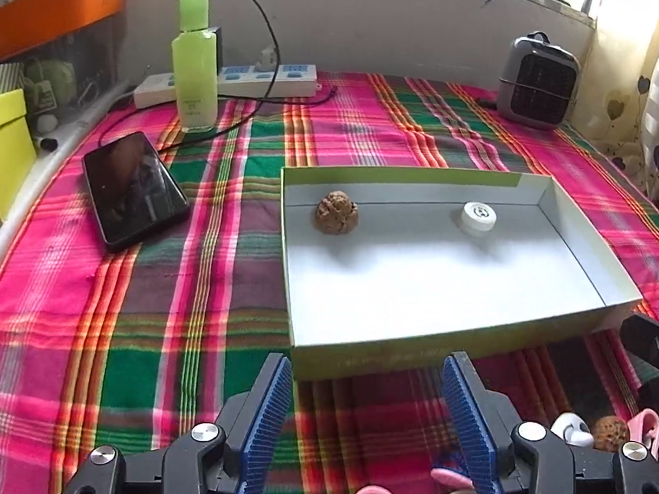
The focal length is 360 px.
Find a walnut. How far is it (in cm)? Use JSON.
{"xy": [336, 213], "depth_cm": 24.1}
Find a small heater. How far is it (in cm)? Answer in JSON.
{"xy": [541, 84], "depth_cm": 42.9}
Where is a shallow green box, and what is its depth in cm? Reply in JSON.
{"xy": [573, 234], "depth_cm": 27.8}
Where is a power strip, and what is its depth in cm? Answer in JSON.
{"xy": [249, 81], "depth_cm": 40.3}
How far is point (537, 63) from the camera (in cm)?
40.9
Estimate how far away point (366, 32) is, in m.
0.545
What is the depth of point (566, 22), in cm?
56.0
